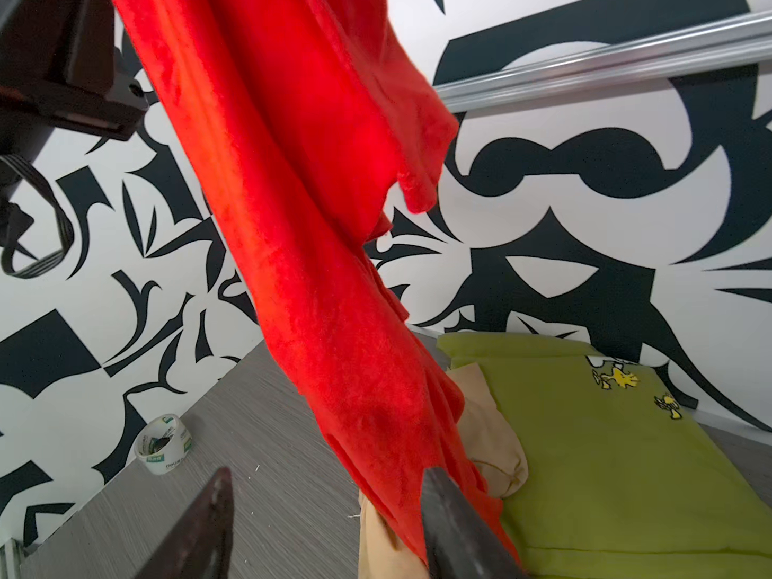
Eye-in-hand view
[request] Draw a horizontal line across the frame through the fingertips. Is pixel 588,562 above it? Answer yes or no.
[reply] No.
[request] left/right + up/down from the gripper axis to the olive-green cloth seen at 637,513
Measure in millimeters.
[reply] In gripper coordinates, pointing the fingers straight at the olive-green cloth seen at 637,513 calls for a shift of 307 millimeters to the right and 268 millimeters down.
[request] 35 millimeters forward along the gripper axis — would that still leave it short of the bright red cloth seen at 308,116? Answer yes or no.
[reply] Yes.
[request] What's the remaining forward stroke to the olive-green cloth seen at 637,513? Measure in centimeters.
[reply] The axial distance from the jaws to the olive-green cloth seen at 637,513 is 15.4 centimeters.
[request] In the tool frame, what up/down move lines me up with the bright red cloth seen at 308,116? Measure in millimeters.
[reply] The up/down move of the end effector in its own frame that lines it up with the bright red cloth seen at 308,116 is 79 millimeters up.
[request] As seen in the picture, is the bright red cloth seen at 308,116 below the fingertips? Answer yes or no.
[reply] No.
